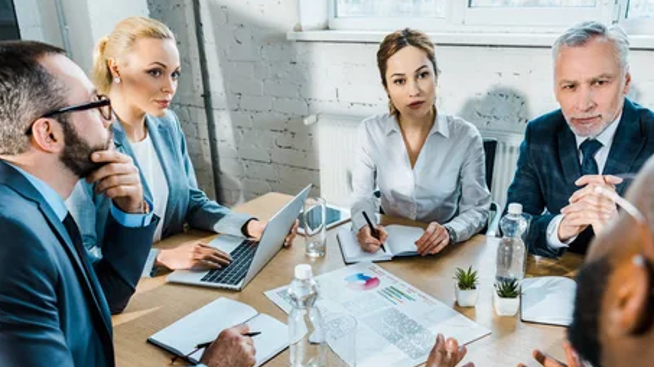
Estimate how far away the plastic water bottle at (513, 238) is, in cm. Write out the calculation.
Opposite edges: (515, 202), (509, 279)
Actual size ≈ 21.0 cm
Apparent size = √((515 − 509)² + (279 − 202)²) = 77 px
Focal length ≈ 560 px
Distance from the camera = focal length × actual size ÷ apparent size = 560 × 21.0 ÷ 77 = 152.7 cm
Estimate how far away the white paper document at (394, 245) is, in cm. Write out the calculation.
Opposite edges: (336, 234), (422, 234)
Actual size ≈ 26.9 cm
Apparent size = 422 − 336 = 86 px
Distance from the camera = focal length × actual size ÷ apparent size = 560 × 26.9 ÷ 86 = 175.2 cm
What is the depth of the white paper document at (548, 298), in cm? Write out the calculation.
Opposite edges: (520, 300), (574, 300)
Actual size ≈ 13.7 cm
Apparent size = 574 − 520 = 54 px
Distance from the camera = focal length × actual size ÷ apparent size = 560 × 13.7 ÷ 54 = 142.1 cm
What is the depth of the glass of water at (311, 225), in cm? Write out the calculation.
Opposite edges: (313, 199), (313, 260)
Actual size ≈ 18.6 cm
Apparent size = 260 − 199 = 61 px
Distance from the camera = focal length × actual size ÷ apparent size = 560 × 18.6 ÷ 61 = 170.8 cm
